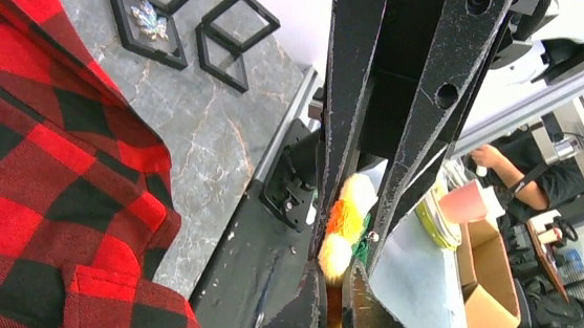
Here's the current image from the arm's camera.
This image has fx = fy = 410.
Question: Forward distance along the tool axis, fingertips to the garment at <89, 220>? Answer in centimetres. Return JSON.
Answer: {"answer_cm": 9.2}

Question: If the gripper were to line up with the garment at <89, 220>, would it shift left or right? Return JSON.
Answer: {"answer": "left"}

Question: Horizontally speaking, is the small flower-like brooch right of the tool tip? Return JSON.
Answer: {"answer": false}

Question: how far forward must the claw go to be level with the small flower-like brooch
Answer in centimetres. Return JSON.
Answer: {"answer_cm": 33.4}

